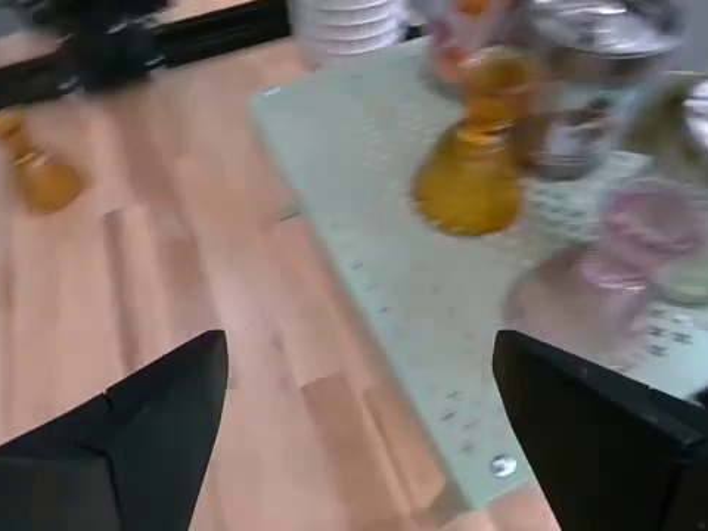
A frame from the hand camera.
Operator: Approach-axis distance from fingertips to the lid located at <605, 27>, please. Tell me briefly.
Robot: 18.8 centimeters forward.
Operator: Would the gripper have to move left or right to meet the lid located at <605, 27>? Tell me briefly.
Robot: Right for the lid located at <605, 27>.
Operator: For the lid located at <605, 27>, give the up-or-down offset from the gripper's boresight in the wrist image. Tell me briefly.
Robot: Approximately 8.7 centimeters up.
